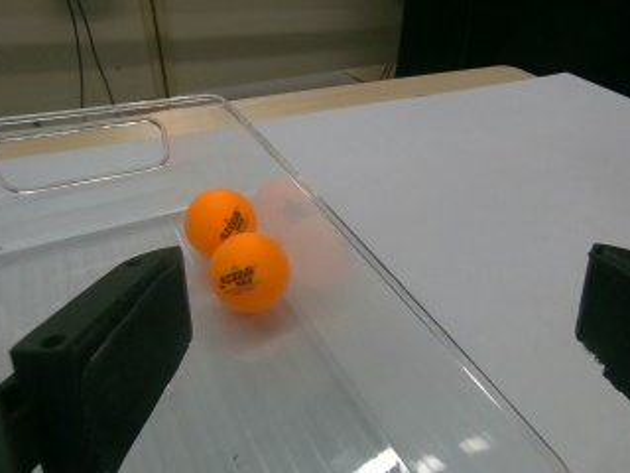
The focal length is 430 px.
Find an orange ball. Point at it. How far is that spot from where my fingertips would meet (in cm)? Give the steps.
Where the fingertips would meet: pixel (377, 264), depth ≈ 11.4 cm
Orange ball: pixel (249, 272), depth ≈ 20.4 cm
Forward = object depth − fingertip depth = 20.4 − 11.4 = 9.0 cm
Right of the fingertips ≈ -5.3 cm
Down from the fingertips ≈ 1.0 cm
Distance = √(forward² + right² + down²) = √(9.0² + (-5.3)² + 1.0²) = 10.5 cm
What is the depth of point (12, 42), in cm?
112.6
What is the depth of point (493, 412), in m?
0.20
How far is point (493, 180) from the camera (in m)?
0.37
